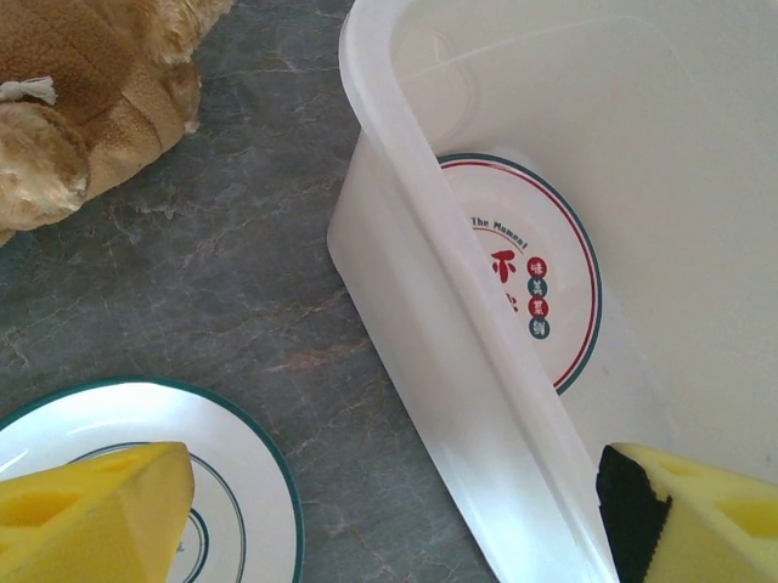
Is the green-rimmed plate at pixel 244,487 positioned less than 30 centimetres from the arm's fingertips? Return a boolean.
True
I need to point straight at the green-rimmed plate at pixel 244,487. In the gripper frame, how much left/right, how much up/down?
Left: 8.0 centimetres, then down: 14.0 centimetres
